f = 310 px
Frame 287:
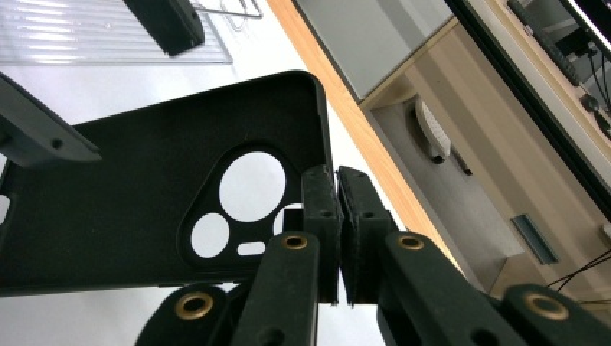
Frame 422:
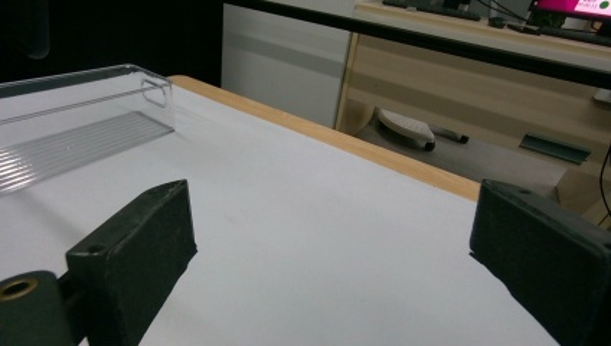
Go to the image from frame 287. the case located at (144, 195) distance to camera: 5 in
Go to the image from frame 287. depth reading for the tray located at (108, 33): 12 in
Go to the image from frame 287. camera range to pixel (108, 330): 8 in
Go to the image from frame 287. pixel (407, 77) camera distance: 57 in
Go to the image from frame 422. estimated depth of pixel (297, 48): 61 in
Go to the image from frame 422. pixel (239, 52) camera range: 69 in
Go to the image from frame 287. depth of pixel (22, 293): 5 in
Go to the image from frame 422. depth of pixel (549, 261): 3 in
